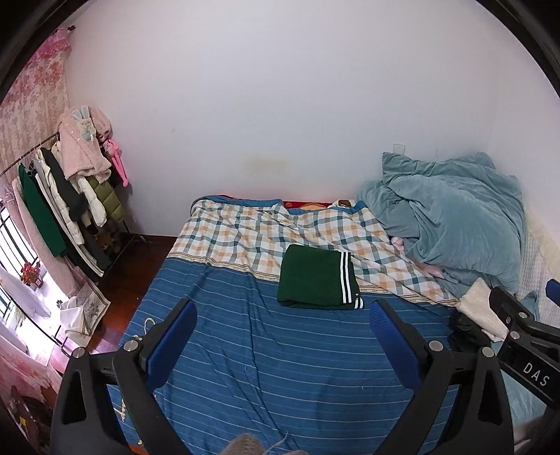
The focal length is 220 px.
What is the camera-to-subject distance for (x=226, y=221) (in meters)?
1.22

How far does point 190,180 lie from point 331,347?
1.31 metres

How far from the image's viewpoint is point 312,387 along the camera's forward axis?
1.853 ft

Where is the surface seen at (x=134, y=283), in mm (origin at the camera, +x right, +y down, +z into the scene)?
(-1169, 367, 1389)

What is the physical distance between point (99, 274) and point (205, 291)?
0.99 m

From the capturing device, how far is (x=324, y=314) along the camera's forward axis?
2.556 feet

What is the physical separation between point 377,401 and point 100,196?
185.0 centimetres

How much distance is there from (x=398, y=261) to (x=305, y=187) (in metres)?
0.71

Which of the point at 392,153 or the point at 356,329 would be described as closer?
the point at 356,329

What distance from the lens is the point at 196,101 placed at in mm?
1000

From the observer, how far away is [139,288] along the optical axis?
136.2 centimetres

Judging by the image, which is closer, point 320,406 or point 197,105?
point 320,406

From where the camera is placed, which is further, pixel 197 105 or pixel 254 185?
pixel 254 185

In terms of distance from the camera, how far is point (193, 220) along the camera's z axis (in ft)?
4.01

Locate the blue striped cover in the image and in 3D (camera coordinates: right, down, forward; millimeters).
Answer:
(280, 357), at (-2, 410, 654)

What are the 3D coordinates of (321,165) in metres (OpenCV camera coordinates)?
(0.238, -0.422, 1.200)

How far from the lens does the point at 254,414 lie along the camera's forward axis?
19.31 inches

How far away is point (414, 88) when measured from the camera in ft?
2.58
